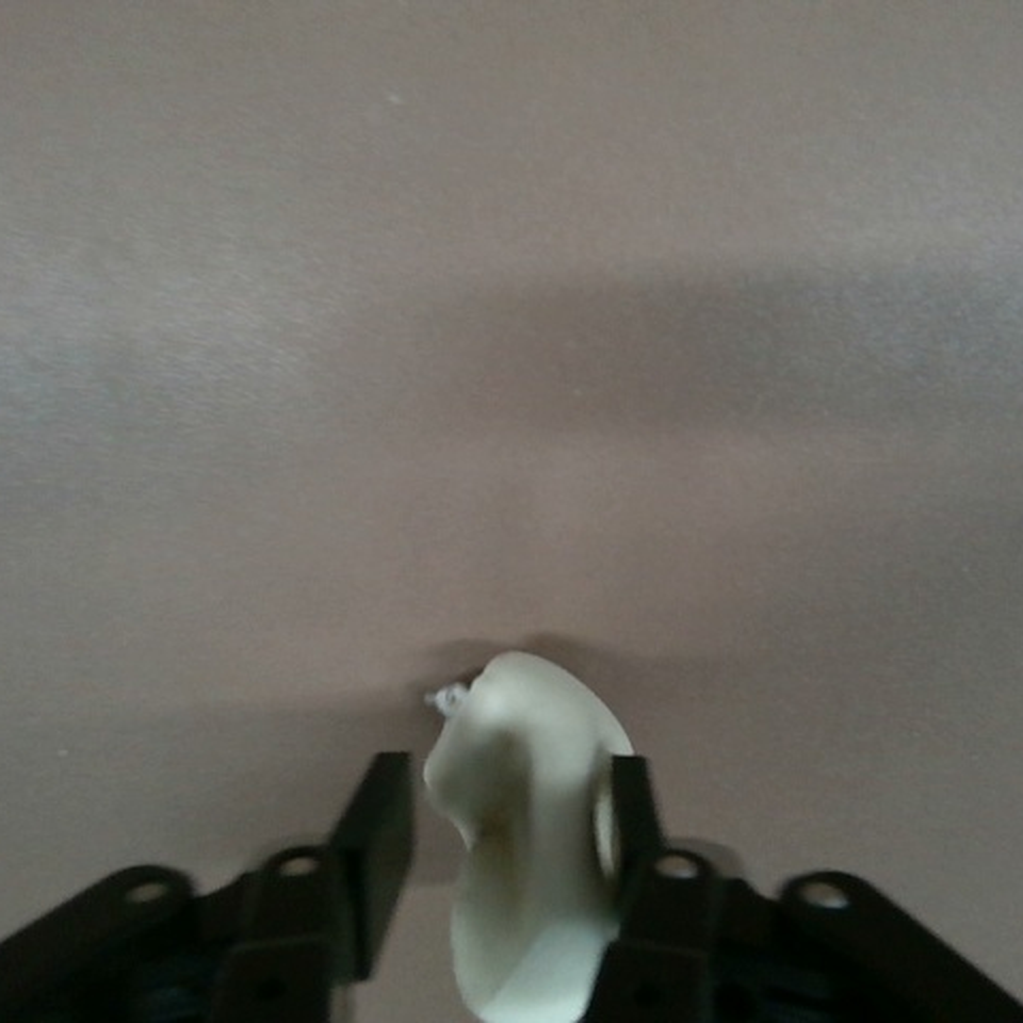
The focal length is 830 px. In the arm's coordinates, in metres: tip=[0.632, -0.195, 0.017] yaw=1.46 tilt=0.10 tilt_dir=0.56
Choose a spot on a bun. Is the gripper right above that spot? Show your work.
Bun: pixel (527, 821)
Where the gripper would land: (506, 832)
Error right in the picture ≈ 0.004 m
Error up in the picture ≈ 0.011 m
Picture right, in the arm's axes = (cos(yaw), sin(yaw)) = (cos(1.46), sin(1.46)) = (0.111, 0.994)
Picture up, in the arm's axes = (-sin(yaw), cos(yaw)) = (-0.994, 0.111)
Move = error right × picture right + error up × picture up = 0.004 × (0.111, 0.994) + 0.011 × (-0.994, 0.111) = (-0.010, 0.005) m
Goal = tip + move = (0.632, -0.195) + (-0.010, 0.005) = (0.622, -0.190) m
Distance to move = √((-0.010)² + 0.005²) = 0.011 m
Lined up (within 0.02 m)? 0.011 < 0.02, so yes
